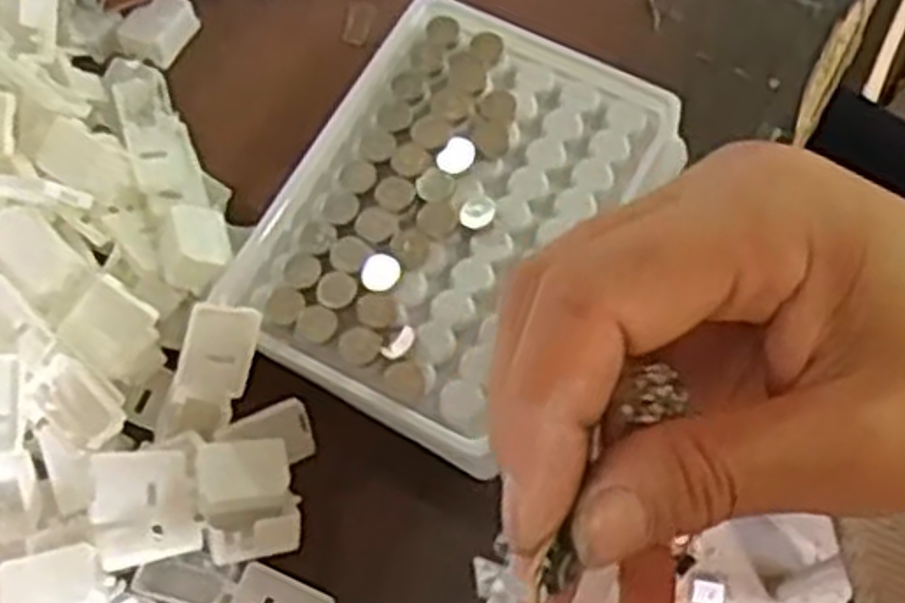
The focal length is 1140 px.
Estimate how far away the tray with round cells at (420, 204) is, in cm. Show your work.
Edges: (556, 43), (339, 399)
Real size ≈ 13.0 cm
Size in the image = √((556 - 339)² + (399 - 43)²) = 417 px
Depth = focal length × real size / size in the image = 1140 × 13.0 / 417 = 35.5 cm
